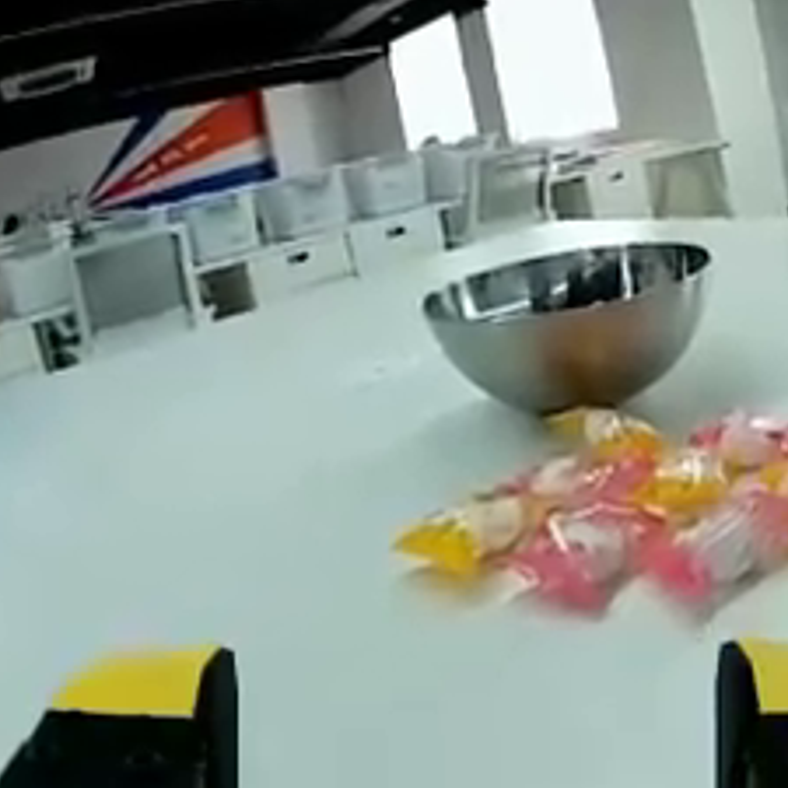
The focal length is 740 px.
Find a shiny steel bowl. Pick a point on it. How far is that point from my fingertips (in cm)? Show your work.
Where the fingertips would meet: pixel (457, 584), depth ≈ 12.4 cm
Shiny steel bowl: pixel (590, 323), depth ≈ 41.1 cm
Forward = object depth - fingertip depth = 41.1 - 12.4 = 28.7 cm
Right of the fingertips ≈ 6.9 cm
Down from the fingertips ≈ -3.7 cm
Total distance = sqrt(forward^2 + right^2 + down^2) = sqrt(28.7^2 + 6.9^2 + (-3.7)^2) = 29.7 cm
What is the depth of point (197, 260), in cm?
241.9
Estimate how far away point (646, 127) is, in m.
4.593
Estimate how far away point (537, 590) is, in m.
0.304
